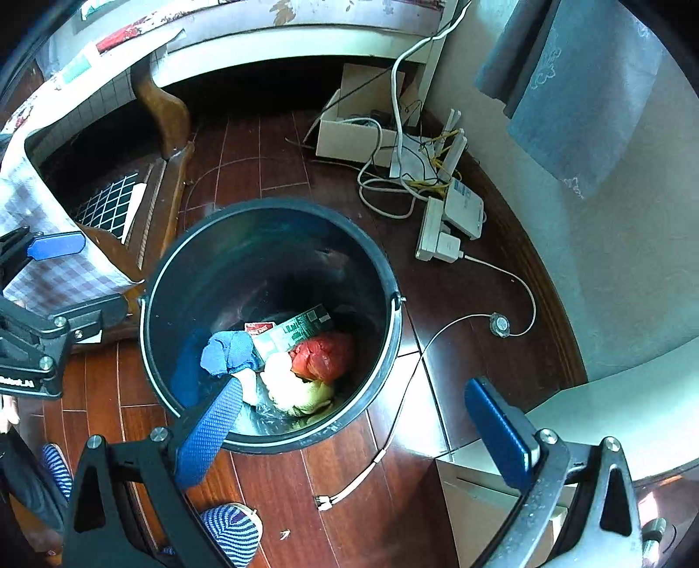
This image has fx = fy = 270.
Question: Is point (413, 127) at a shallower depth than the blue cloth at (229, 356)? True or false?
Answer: False.

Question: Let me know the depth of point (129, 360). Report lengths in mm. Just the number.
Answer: 389

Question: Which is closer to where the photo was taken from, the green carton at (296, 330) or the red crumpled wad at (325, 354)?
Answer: red crumpled wad

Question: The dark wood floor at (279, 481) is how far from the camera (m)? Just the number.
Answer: 0.347

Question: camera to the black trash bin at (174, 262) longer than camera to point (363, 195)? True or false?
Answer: False.

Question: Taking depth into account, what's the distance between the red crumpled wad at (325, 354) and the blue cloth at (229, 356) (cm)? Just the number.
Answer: 12.3

